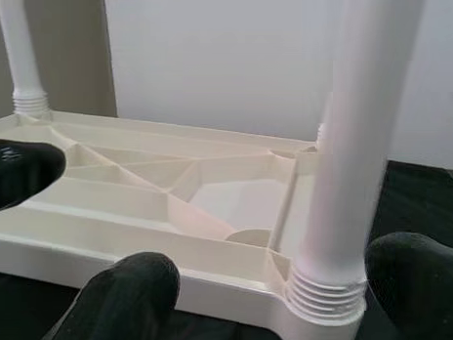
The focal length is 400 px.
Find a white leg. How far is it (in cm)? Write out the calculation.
Location: (327, 285)
Endpoints: (320, 167), (382, 179)
Span in the image = sqrt((382 - 320)^2 + (179 - 167)^2) = 63 px
Real span: about 2.8 cm
Depth = focal length * real span / span in the image = 400 * 2.8 / 63 = 17.8 cm
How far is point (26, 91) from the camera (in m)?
0.519
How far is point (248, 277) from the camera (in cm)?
22.1
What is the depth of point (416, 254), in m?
0.084
